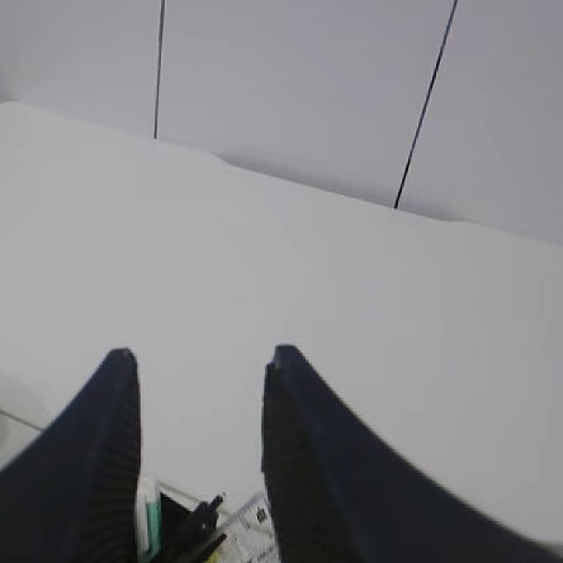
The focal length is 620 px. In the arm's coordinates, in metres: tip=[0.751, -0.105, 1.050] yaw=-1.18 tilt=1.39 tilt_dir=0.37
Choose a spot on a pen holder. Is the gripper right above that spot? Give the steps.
Pen holder: pixel (206, 531)
Spot straight below the gripper: below the picture
Offset right in the picture ≈ 0.026 m
Offset up in the picture ≈ 0.088 m
Picture right, in the arm's axes = (cos(yaw), sin(yaw)) = (cos(-1.18), sin(-1.18)) = (0.381, -0.925)
Picture up, in the arm's axes = (-sin(yaw), cos(yaw)) = (0.925, 0.381)
Move = offset right * picture right + offset up * picture up = 0.026 * (0.381, -0.925) + 0.088 * (0.925, 0.381) = (0.091, 0.009) m
Target = tip + move = (0.751, -0.105) + (0.091, 0.009) = (0.842, -0.096) m
Length of the move = sqrt(0.091^2 + 0.009^2) = 0.091 m
Lined up (within 0.02 m)? 0.091 >= 0.02, so no
